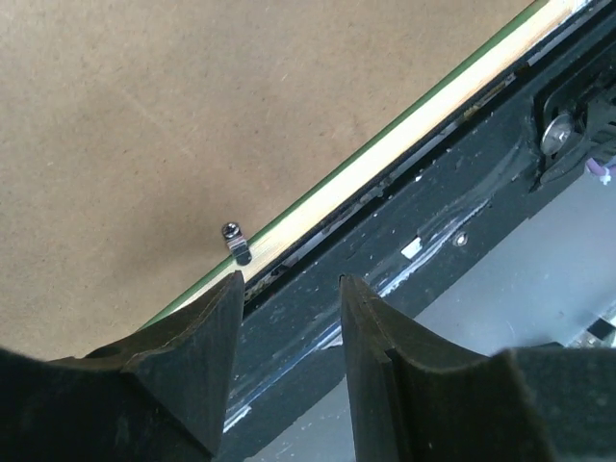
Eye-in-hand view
Of the spot at pixel (322,445) and the spot at pixel (99,308), which one is farther from the camera? Reply in plain English.
Of the pair the spot at pixel (99,308) and the spot at pixel (322,445), the one farther out is the spot at pixel (322,445).

How far is the spot at pixel (495,319) from where the picture was taken? Reply in plain English.
From where the picture was taken, the spot at pixel (495,319) is about 39.2cm away.

Let me know the depth of the spot at pixel (350,247). Reply in plain English.
Relative to the camera, the spot at pixel (350,247) sits at a depth of 23.2cm.

between the spot at pixel (338,137) and the spot at pixel (297,448) which is further from camera
Reply in plain English.
Between the spot at pixel (338,137) and the spot at pixel (297,448), the one lying at greater depth is the spot at pixel (297,448).

How far off is the spot at pixel (274,97) from whoever took this picture? Reply in plain English.
Looking through the camera, the spot at pixel (274,97) is about 14.1cm away.

How far apart, point to point, are the spot at pixel (297,448) and the spot at pixel (322,445)? Reply in plain English.
distance from the spot at pixel (297,448) to the spot at pixel (322,445) is roughly 3.3cm

how far apart the spot at pixel (350,247) and the spot at pixel (99,308)
Reply in plain English.
In the real scene, the spot at pixel (350,247) and the spot at pixel (99,308) are separated by 13.9cm, point to point.

